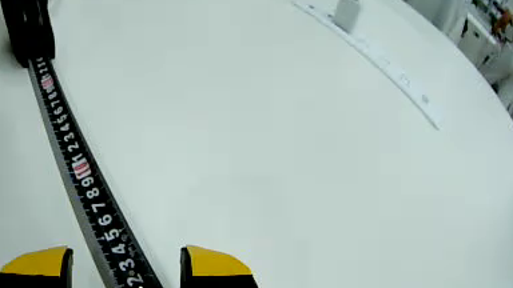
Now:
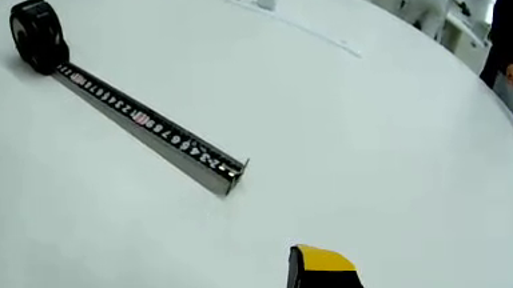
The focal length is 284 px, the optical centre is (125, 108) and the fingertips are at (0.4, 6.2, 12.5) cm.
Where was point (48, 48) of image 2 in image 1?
[30, 37]
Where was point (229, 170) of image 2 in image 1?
out of view
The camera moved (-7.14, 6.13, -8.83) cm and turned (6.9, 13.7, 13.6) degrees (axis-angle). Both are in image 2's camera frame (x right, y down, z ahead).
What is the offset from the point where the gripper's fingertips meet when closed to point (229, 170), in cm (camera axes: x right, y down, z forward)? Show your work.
In image 1: out of view, so can't triangulate
Depth: about 20.1 cm
Right of the camera: about 7.9 cm
Down from the camera: about 4.7 cm
From the fingertips = (right, down, depth) - fingertips = (7.9, 4.7, 20.1) - (0.4, 6.2, 12.5) = (7.5, -1.5, 7.6) cm
Between the fingers? no
